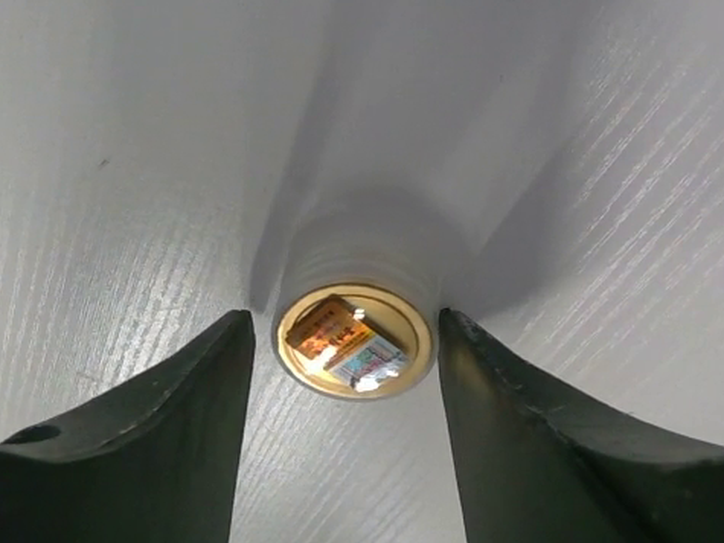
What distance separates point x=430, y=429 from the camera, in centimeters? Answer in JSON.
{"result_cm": 17.7}

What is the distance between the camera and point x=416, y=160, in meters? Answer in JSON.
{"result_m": 0.126}

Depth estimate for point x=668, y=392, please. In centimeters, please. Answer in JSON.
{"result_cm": 16.1}

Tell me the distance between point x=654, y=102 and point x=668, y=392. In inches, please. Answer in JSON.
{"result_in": 3.3}

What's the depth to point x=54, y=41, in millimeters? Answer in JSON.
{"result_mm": 115}

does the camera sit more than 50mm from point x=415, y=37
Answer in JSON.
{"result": true}

